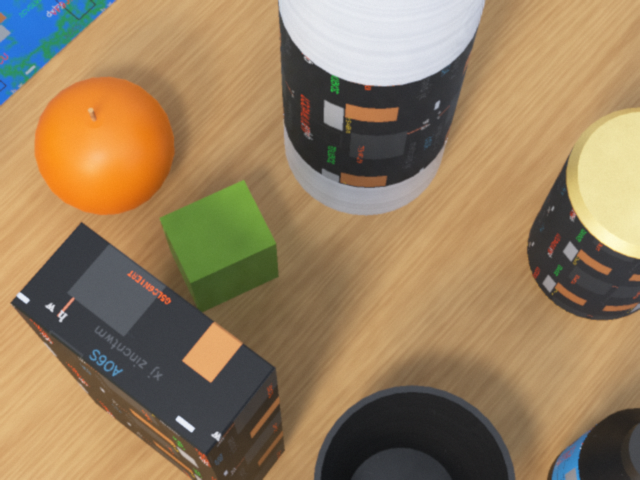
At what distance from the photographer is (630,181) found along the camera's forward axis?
52.7 centimetres

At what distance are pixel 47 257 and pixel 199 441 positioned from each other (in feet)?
0.815

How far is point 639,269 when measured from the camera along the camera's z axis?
533 mm

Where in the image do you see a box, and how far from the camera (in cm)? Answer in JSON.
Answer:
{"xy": [155, 361], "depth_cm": 41.9}

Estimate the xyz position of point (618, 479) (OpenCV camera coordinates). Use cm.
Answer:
(12.5, 10.0, 49.2)

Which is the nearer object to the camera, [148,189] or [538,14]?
[148,189]

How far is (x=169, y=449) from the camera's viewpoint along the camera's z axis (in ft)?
1.679

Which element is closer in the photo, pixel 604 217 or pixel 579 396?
pixel 604 217

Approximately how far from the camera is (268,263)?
1.958 feet

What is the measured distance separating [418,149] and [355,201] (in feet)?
0.206

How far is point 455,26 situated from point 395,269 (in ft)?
0.633

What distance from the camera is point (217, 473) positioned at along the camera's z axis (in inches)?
17.89

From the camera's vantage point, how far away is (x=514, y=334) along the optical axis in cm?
61.7

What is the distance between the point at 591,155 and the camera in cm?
53.1

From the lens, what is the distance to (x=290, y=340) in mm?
614

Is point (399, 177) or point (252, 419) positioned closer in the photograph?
point (252, 419)

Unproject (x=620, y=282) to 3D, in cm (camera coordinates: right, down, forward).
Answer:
(14.1, 2.0, 55.3)

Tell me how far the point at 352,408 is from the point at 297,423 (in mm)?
81
